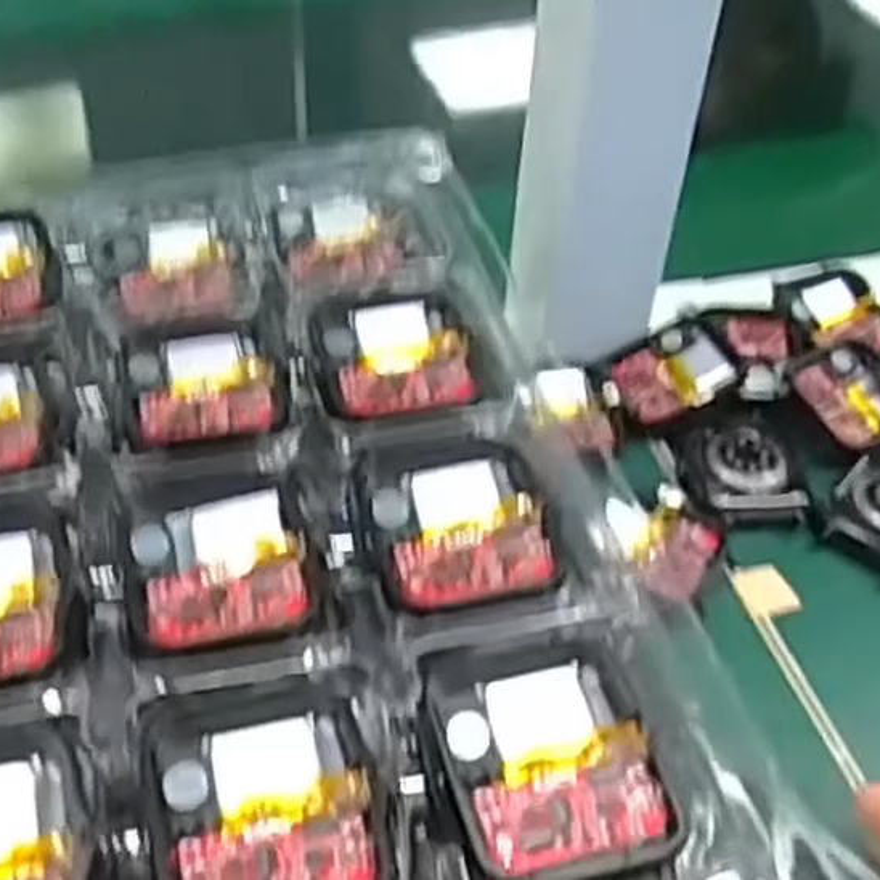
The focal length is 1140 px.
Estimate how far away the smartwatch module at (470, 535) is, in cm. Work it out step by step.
Opposite edges: (366, 538), (545, 508)
Actual size ≈ 3.7 cm
Size in pixels = √((545 - 366)² + (538 - 508)²) = 181 px
Depth = focal length · actual size / size in pixels = 1140 · 3.7 / 181 = 23.3 cm
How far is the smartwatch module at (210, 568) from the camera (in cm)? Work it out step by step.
Opposite edges: (134, 566), (309, 566)
Actual size ≈ 3.5 cm
Size in pixels = 309 - 134 = 175 px
Depth = focal length · actual size / size in pixels = 1140 · 3.5 / 175 = 22.8 cm
